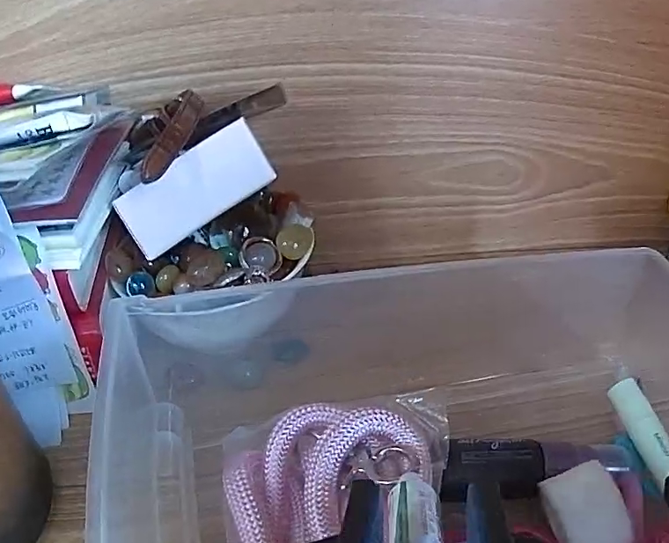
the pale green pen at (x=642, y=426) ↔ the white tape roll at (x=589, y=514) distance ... 63 mm
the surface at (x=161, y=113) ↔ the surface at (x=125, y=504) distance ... 185 mm
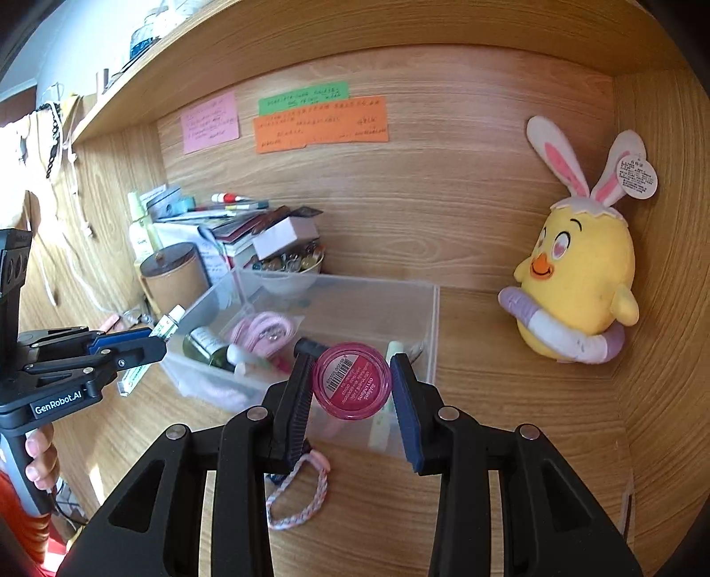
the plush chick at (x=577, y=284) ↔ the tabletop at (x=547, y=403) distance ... 121 mm
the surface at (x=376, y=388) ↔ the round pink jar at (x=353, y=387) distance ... 11 mm
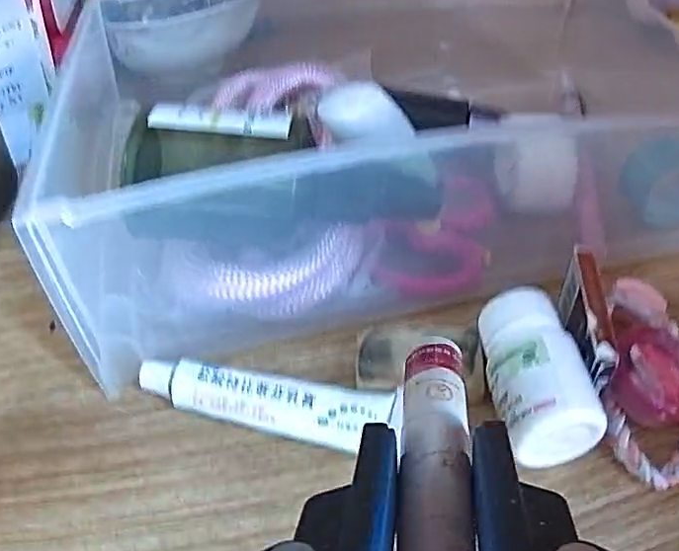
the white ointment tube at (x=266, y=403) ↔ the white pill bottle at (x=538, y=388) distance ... 78 mm
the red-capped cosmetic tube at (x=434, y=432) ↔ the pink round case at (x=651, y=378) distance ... 94 mm
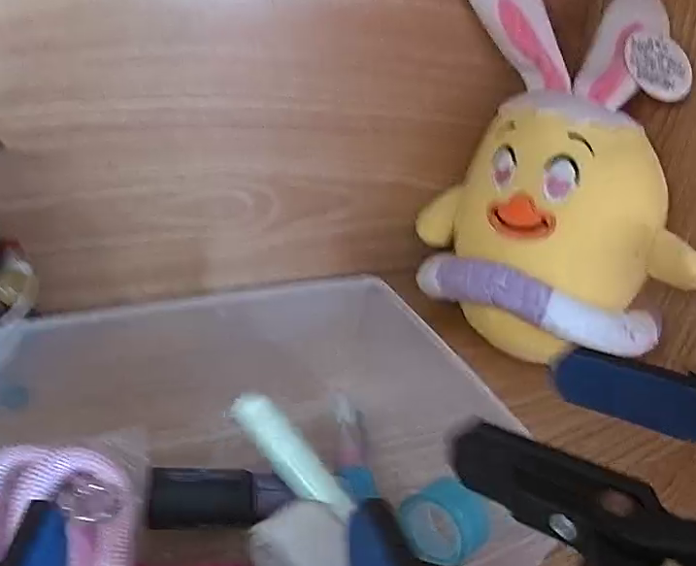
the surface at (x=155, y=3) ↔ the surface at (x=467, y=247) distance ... 245 mm
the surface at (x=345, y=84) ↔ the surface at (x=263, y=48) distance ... 62 mm
